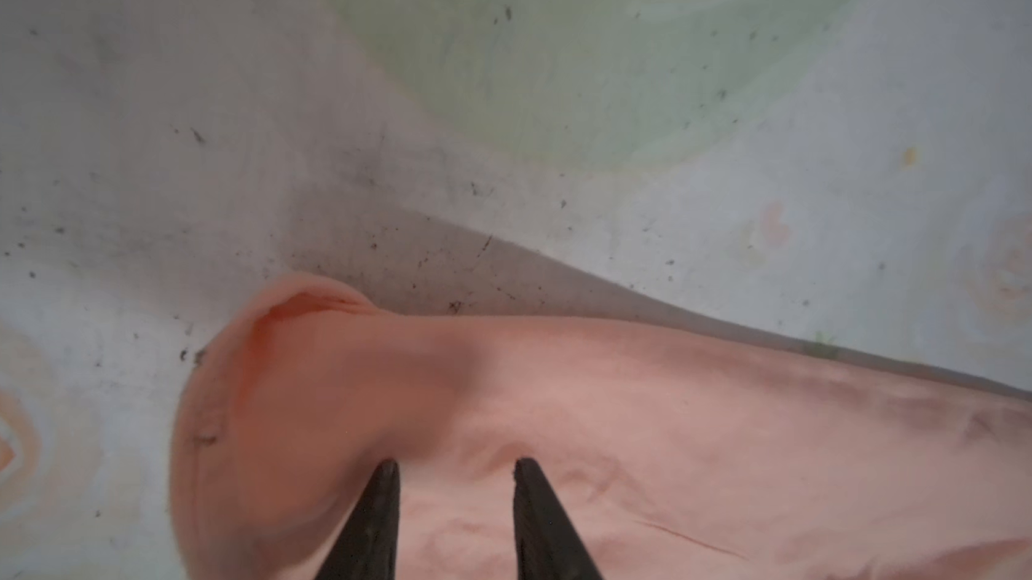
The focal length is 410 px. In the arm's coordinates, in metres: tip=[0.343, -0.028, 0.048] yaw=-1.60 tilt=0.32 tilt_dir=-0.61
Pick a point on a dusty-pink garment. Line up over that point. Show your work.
Dusty-pink garment: at (783, 491)
Spot straight below the gripper: (433, 397)
Gap right in the picture ≈ 0.126 m
Gap up in the picture ≈ -0.041 m
Picture right, in the arm's axes = (cos(yaw), sin(yaw)) = (cos(-1.60), sin(-1.60)) = (-0.029, -1.000)
Picture up, in the arm's axes = (-sin(yaw), cos(yaw)) = (1.000, -0.029)
Move = gap right × picture right + gap up × picture up = 0.126 × (-0.029, -1.000) + (-0.041) × (1.000, -0.029) = (-0.045, -0.125) m
Target = tip + move = (0.343, -0.028) + (-0.045, -0.125) = (0.298, -0.153) m
Length of the move = √((-0.045)² + (-0.125)²) = 0.133 m
Already lined up (within 0.02 m)? 0.133 ≥ 0.02, so no
